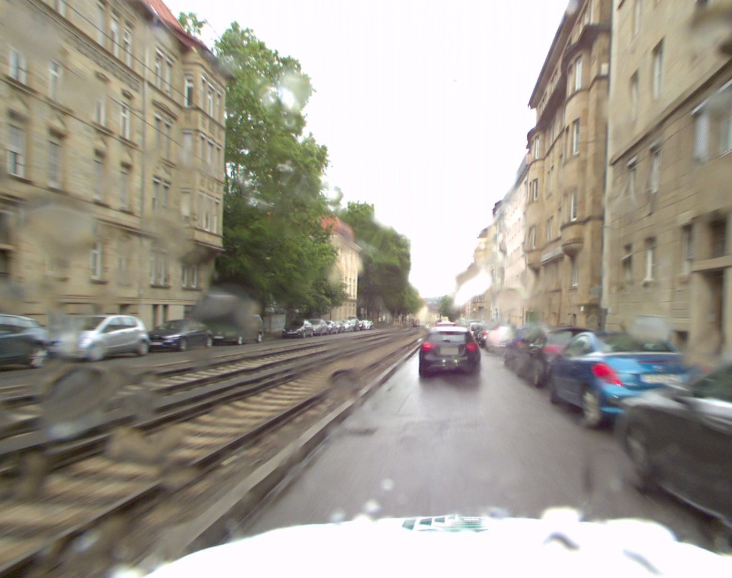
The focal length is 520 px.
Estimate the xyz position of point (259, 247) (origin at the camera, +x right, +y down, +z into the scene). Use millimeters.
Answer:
(-7522, -2958, 40436)

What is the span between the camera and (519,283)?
1876 inches

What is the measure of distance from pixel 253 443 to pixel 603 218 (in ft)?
71.3

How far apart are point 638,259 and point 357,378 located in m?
10.8

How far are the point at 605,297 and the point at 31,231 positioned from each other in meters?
24.3

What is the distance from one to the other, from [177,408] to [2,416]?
2353 mm

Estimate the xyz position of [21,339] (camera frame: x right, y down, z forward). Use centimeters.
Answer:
(-926, 143, 1574)

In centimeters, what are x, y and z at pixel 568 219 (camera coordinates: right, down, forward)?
(1058, -353, 2589)

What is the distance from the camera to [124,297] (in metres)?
28.3

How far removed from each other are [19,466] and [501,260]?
64.7 m

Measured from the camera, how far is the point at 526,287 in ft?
145

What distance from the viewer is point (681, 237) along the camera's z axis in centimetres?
1414

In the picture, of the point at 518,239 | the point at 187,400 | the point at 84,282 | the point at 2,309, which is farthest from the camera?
the point at 518,239

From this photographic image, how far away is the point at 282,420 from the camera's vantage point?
7.96 metres

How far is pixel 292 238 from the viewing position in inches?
1540

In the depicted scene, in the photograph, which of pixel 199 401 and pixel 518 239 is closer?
pixel 199 401

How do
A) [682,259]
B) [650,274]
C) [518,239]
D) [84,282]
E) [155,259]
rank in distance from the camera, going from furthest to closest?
[518,239] → [155,259] → [84,282] → [650,274] → [682,259]

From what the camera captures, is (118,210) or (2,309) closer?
(2,309)

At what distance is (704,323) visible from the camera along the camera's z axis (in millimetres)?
12408

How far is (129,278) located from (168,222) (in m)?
4.95

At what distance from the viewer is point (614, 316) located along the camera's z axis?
766 inches

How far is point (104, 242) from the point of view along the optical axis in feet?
88.4
